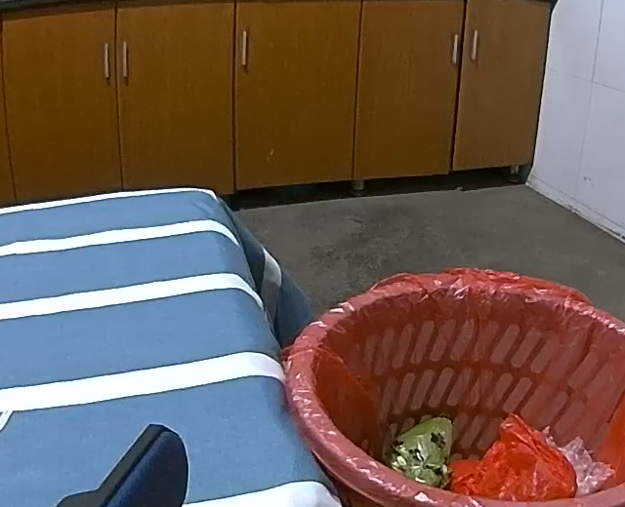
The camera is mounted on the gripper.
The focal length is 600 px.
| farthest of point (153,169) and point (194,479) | Point (153,169) |
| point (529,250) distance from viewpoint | 1.8 meters |
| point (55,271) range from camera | 0.5 meters |
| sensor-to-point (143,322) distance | 0.5 meters |
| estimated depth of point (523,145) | 2.2 meters |
